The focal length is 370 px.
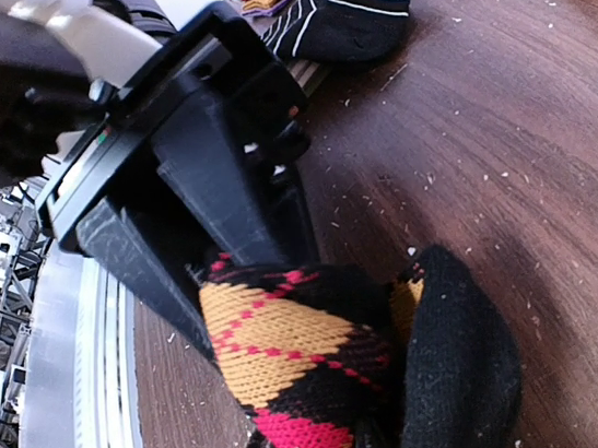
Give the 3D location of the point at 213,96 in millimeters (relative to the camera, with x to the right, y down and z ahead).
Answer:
(-23, -34, 94)

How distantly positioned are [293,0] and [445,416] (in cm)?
33.4

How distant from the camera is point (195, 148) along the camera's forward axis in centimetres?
9.1

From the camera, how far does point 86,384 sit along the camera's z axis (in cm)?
28.2

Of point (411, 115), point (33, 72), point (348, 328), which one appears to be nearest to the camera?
point (33, 72)

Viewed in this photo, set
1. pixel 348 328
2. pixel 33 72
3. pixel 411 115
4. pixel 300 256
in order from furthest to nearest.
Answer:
pixel 411 115 → pixel 300 256 → pixel 348 328 → pixel 33 72

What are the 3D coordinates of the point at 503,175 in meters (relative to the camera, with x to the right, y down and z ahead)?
(0.066, -0.016, 0.108)

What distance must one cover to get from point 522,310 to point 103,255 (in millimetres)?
121

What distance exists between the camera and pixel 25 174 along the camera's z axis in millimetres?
103

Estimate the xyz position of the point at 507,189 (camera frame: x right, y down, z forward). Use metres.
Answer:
(0.066, -0.011, 0.105)

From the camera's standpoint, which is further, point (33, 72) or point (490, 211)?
point (490, 211)

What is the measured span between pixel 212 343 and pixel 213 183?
4.0 cm

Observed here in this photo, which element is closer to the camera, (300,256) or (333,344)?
(333,344)

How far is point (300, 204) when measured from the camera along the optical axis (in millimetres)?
123

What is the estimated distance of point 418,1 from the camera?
6.87 inches

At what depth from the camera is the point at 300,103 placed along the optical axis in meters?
0.13

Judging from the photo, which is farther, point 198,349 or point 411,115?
point 411,115

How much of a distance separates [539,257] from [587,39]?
0.291ft

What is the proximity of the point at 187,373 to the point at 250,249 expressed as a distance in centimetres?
12.7

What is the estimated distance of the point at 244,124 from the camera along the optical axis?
0.12 m

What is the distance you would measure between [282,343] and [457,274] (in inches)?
1.65

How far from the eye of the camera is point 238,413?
0.15 metres

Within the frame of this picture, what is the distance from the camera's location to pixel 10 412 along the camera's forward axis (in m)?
0.56
